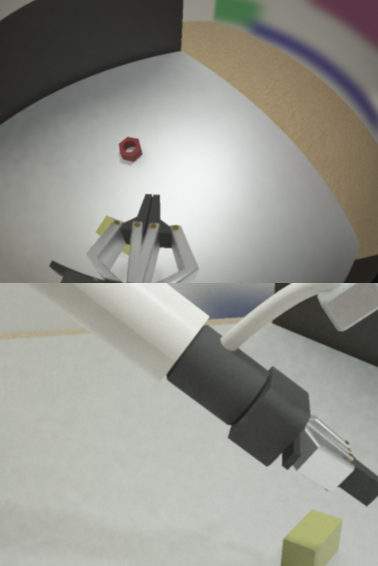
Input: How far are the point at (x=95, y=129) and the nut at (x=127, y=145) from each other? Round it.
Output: Around 10 cm.
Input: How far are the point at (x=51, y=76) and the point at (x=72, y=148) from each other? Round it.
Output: Around 31 cm.
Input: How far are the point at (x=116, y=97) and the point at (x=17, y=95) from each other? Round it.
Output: Around 40 cm.
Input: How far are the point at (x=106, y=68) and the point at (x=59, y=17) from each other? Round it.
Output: Around 26 cm.
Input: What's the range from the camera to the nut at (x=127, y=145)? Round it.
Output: Depth: 27 cm.
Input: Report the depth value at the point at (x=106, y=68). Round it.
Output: It's roughly 45 cm from the lens.
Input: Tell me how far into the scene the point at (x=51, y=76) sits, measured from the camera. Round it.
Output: It's 33 cm away.
